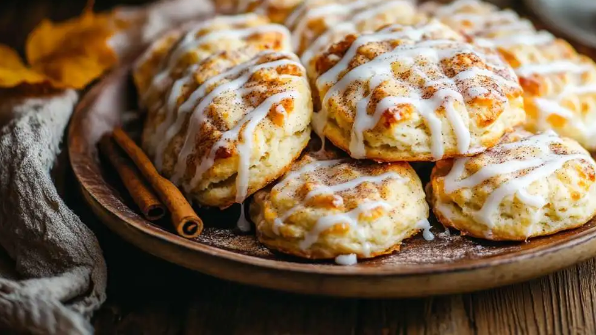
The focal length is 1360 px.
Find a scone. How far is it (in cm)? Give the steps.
Pixel: (413, 95)
Opposite edges: (315, 91), (522, 98)
Span in pixels = √((522 − 315)² + (98 − 91)²) = 207 px
Real span ≈ 7.4 cm
Depth = focal length × real span ÷ span in pixels = 1360 × 7.4 ÷ 207 = 48.6 cm
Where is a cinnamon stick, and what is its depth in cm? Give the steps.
Pixel: (162, 188)
Opposite edges: (116, 127), (198, 234)
Span in pixels = √((198 − 116)² + (234 − 127)²) = 135 px
Real span ≈ 4.7 cm
Depth = focal length × real span ÷ span in pixels = 1360 × 4.7 ÷ 135 = 47.3 cm
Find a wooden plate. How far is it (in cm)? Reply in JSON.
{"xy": [418, 259], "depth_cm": 46.3}
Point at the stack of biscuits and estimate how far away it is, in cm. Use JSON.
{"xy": [375, 115], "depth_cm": 47.3}
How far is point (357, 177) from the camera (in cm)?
47.6
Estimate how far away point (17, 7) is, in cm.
68.6
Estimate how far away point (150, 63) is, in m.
0.554
